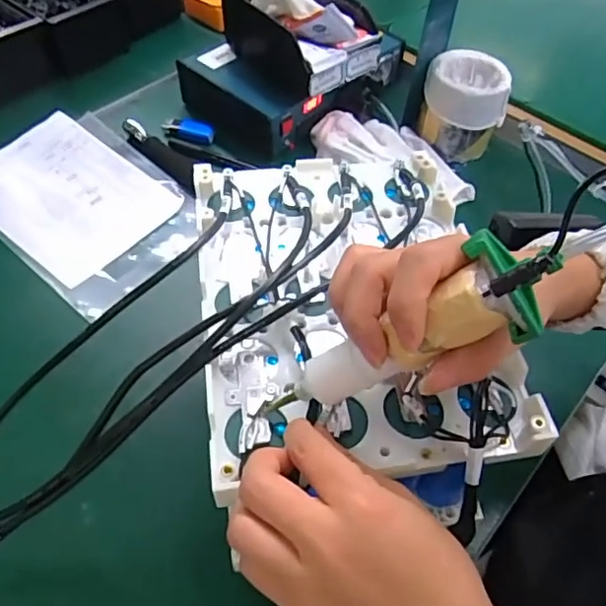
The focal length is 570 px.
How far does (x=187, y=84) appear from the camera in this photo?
676 millimetres

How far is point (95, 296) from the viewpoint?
533 mm

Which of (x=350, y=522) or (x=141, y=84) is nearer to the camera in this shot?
(x=350, y=522)

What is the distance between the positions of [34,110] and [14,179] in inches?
4.62

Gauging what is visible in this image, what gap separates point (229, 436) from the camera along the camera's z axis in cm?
30.2

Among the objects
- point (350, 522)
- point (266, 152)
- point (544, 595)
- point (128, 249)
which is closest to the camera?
point (350, 522)

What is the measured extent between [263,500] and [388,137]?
0.506 m

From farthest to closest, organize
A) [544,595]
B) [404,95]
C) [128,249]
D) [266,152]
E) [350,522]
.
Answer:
[404,95] → [266,152] → [128,249] → [544,595] → [350,522]

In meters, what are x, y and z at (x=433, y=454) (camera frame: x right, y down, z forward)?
(0.068, 0.079, 0.298)

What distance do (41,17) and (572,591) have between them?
2.533ft

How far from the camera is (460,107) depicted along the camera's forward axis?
61.0cm

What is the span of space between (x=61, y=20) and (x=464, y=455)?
66.8 cm

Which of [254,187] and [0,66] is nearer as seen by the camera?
[254,187]

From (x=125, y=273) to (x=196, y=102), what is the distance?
24.4 centimetres

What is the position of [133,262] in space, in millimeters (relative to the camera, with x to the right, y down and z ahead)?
(-163, -40, 558)

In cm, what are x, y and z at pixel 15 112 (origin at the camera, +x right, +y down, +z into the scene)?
(-33.6, -22.4, 67.8)

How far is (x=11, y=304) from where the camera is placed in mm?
567

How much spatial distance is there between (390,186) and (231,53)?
1.168 feet

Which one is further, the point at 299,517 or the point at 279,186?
the point at 279,186

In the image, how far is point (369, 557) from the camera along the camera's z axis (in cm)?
22.8

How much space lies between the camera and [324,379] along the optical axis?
273 millimetres

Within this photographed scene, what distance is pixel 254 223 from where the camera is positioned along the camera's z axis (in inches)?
15.68

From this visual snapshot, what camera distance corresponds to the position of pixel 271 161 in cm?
64.4
